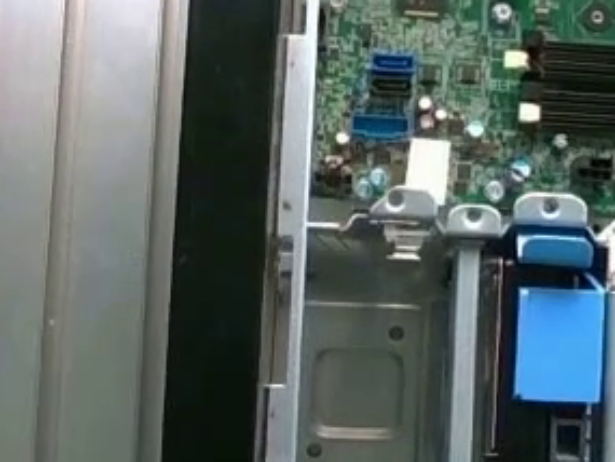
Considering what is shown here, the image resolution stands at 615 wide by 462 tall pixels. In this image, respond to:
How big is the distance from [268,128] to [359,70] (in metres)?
0.16

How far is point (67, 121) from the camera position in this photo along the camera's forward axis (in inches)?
14.61

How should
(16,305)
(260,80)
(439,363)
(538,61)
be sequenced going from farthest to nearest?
(16,305) → (439,363) → (538,61) → (260,80)

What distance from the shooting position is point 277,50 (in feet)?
0.61

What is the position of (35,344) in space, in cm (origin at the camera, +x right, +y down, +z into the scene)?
(-10.8, 4.6, 36.6)

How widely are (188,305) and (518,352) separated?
0.07 meters

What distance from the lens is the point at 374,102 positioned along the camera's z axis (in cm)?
33.7

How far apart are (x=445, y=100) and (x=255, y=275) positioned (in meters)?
0.18

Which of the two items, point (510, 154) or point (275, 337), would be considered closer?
point (275, 337)

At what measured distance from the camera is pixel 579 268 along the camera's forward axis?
0.639 feet

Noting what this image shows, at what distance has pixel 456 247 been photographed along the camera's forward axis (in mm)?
199

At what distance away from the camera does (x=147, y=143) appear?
0.37 m

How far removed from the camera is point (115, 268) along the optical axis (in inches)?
14.39

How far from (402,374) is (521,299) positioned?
0.16 metres

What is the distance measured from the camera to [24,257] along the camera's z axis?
36.9 centimetres

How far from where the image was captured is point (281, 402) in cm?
18.6

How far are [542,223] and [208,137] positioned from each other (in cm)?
7.7

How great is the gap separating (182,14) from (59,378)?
15.8 cm

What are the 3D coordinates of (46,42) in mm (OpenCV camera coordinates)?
(-105, -77, 374)

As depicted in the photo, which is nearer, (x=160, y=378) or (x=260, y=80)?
(x=260, y=80)

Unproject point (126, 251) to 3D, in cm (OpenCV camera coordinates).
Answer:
(-7.2, 0.9, 36.6)

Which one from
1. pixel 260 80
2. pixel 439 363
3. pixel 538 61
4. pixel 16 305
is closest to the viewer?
pixel 260 80
